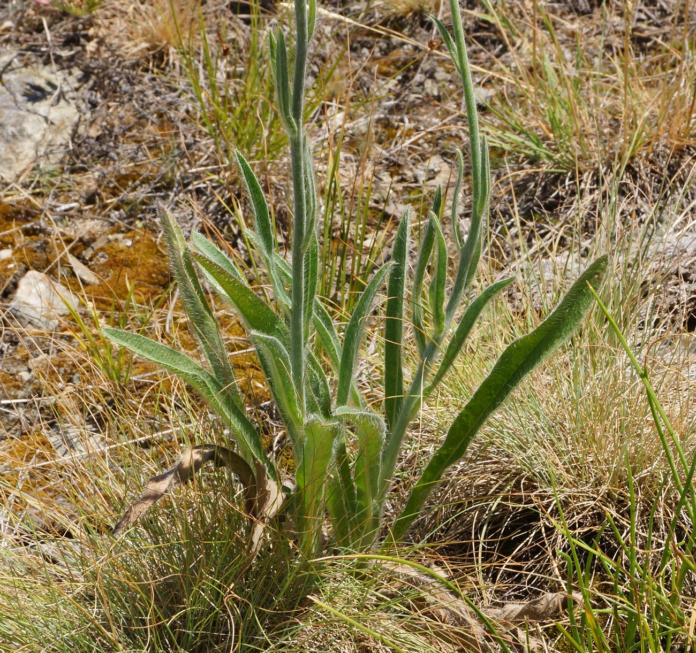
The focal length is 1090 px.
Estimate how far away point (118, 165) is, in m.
0.790
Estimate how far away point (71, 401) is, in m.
0.567
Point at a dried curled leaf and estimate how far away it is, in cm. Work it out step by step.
Location: (187, 469)
Edge pixels: (145, 489), (277, 486)
Size in the image = sqrt((277 - 145)^2 + (489 - 486)^2) = 132 px
Actual size ≈ 6.0 cm
Distance = focal length * actual size / size in the image = 1090 * 6.0 / 132 = 49.5 cm
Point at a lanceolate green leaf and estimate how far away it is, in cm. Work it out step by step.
Location: (505, 385)
Edge pixels: (394, 535), (607, 258)
Size in the image = sqrt((607 - 394)^2 + (535 - 258)^2) = 349 px
Actual size ≈ 15.5 cm
Distance = focal length * actual size / size in the image = 1090 * 15.5 / 349 = 48.4 cm
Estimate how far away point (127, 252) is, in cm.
73.6
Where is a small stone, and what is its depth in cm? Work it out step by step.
Location: (41, 301)
Edge pixels: (13, 299), (77, 305)
Size in the image = sqrt((77 - 13)^2 + (305 - 299)^2) = 64 px
Actual size ≈ 4.1 cm
Distance = focal length * actual size / size in the image = 1090 * 4.1 / 64 = 69.8 cm
